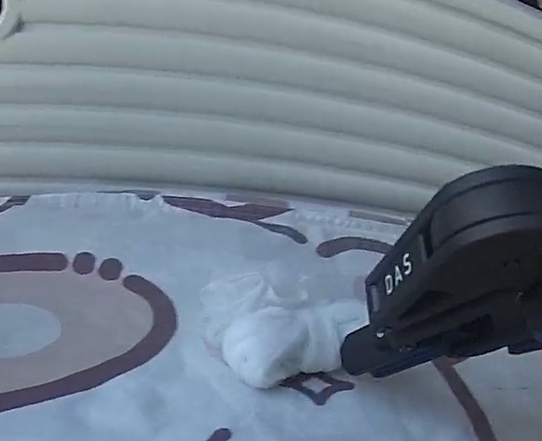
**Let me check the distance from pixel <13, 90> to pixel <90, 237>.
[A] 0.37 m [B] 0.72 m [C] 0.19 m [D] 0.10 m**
D

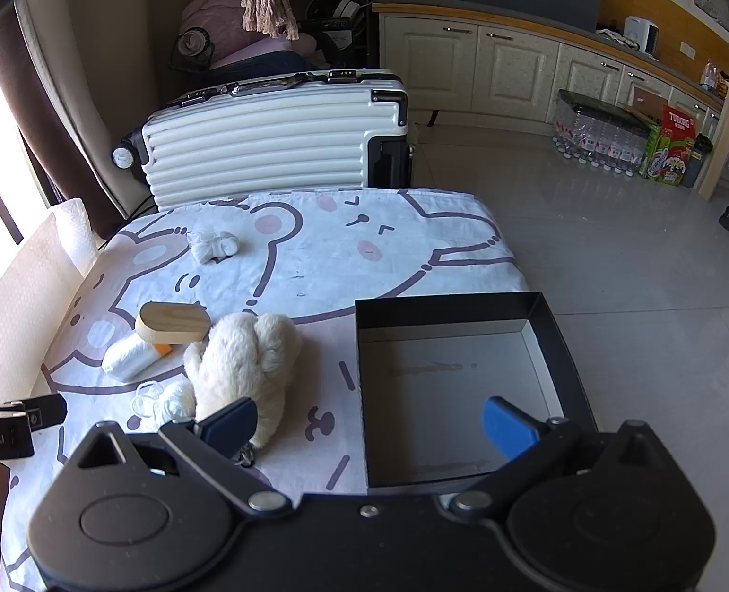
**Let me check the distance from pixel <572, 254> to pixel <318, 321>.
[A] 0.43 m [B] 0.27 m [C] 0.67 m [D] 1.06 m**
C

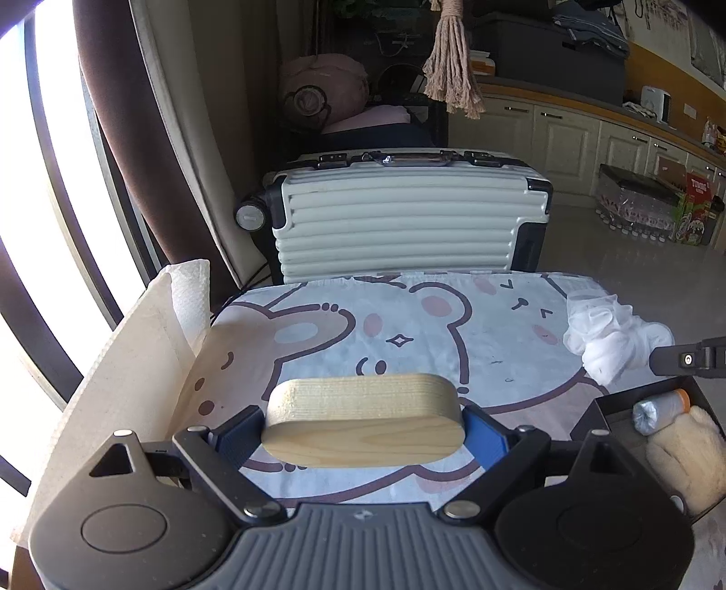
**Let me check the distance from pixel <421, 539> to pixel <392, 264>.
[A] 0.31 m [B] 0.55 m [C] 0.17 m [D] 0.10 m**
B

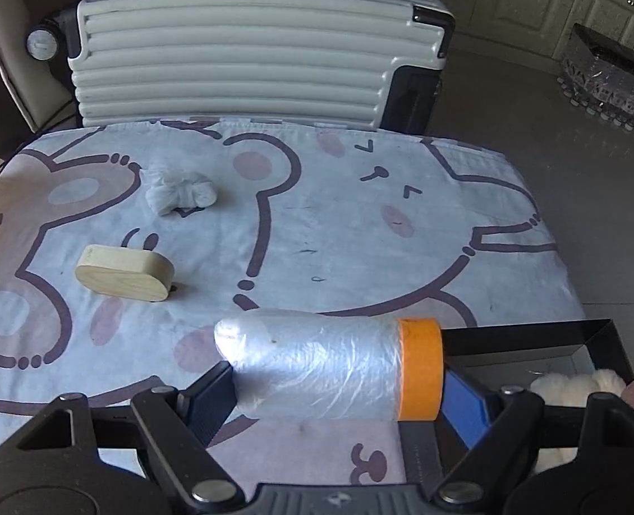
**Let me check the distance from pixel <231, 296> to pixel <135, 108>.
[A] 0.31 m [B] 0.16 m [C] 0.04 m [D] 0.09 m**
A

